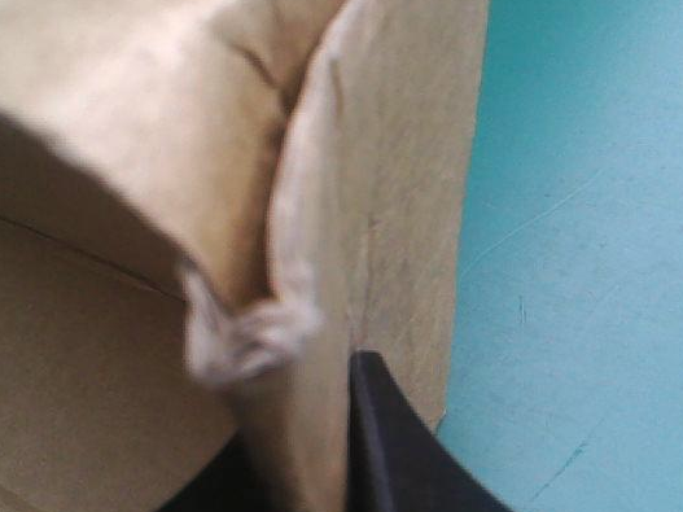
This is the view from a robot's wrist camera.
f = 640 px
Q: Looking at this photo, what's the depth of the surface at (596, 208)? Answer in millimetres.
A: 260 millimetres
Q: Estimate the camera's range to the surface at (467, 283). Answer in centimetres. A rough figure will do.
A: 25 centimetres
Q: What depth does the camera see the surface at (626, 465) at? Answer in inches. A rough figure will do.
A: 8 inches
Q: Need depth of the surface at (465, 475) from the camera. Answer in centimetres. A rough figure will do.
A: 8 centimetres
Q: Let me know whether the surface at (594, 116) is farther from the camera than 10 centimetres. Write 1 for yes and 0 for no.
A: 1
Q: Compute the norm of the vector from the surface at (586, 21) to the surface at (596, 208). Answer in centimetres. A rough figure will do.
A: 11 centimetres
